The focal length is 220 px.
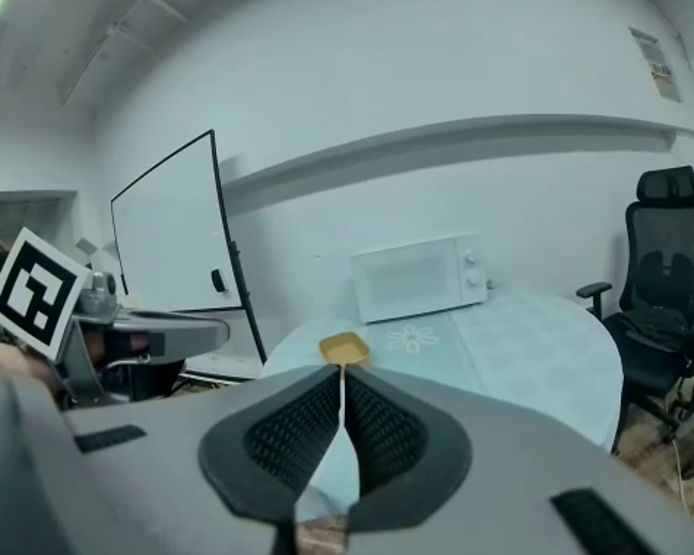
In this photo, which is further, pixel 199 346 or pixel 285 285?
pixel 285 285

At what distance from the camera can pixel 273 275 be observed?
1.280 m

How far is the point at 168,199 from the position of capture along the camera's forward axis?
98.9 centimetres

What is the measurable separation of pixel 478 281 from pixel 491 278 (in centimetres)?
44.5

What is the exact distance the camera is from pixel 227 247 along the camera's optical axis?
3.143 feet

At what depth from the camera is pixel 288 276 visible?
1259mm

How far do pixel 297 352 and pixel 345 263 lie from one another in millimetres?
596

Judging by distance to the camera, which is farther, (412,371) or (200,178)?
(200,178)

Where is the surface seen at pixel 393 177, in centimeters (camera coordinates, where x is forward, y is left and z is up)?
(100.8, -23.1, 49.2)

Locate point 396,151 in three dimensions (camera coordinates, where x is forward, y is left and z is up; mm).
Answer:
(974, -246, 622)

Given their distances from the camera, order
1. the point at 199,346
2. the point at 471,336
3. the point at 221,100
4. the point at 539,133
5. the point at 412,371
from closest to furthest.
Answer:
1. the point at 199,346
2. the point at 412,371
3. the point at 471,336
4. the point at 539,133
5. the point at 221,100

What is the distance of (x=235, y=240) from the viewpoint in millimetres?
1284

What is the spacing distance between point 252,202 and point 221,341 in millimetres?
1221

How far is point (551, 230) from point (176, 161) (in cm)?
203.3

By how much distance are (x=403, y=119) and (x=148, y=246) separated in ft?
5.288

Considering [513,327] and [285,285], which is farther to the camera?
[285,285]

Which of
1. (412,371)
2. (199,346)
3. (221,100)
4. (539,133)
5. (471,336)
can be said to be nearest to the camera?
(199,346)

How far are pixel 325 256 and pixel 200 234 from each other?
2.152ft

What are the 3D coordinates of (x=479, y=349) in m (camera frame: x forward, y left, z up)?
(0.484, -0.324, -0.181)

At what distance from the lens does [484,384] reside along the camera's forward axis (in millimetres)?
375

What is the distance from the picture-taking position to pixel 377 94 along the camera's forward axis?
79.4cm

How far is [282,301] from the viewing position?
4.290 feet

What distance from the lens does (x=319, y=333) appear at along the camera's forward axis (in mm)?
796
